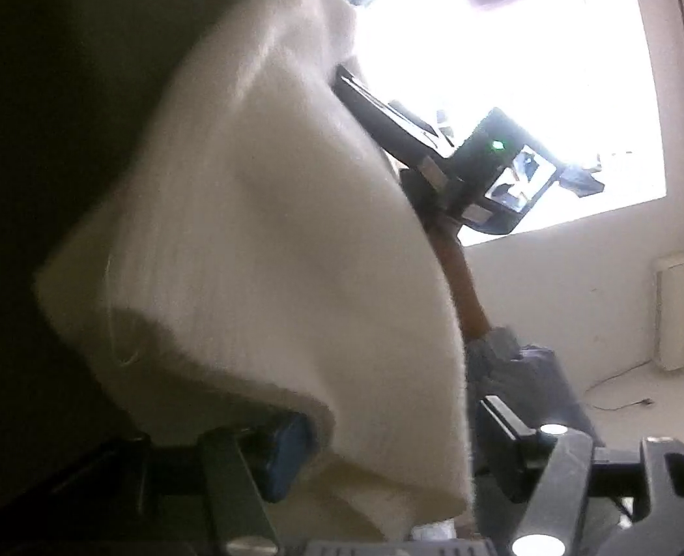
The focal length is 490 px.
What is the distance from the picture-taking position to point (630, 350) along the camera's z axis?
275.2 cm

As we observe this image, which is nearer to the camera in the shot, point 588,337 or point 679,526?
point 679,526

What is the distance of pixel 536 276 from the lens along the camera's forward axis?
258.6 cm

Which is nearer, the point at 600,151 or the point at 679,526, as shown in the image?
the point at 679,526

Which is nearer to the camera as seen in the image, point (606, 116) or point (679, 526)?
point (679, 526)

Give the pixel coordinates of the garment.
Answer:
(262, 239)

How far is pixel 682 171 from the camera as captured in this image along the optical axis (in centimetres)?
240.2

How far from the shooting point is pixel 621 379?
2.827m

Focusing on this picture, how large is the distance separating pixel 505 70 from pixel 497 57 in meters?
0.094

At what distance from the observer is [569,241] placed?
8.313ft

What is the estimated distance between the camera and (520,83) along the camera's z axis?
103.43 inches

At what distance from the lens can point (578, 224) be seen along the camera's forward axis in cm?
250.7

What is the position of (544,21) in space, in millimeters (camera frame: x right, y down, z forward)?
(1168, -1560, 2438)

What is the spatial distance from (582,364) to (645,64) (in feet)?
6.304

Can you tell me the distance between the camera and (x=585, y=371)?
2.778 metres

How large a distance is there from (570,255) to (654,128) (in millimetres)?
975

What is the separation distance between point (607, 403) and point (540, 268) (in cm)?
104.0

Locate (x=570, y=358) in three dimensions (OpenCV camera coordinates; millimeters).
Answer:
(1406, 497, 2739)
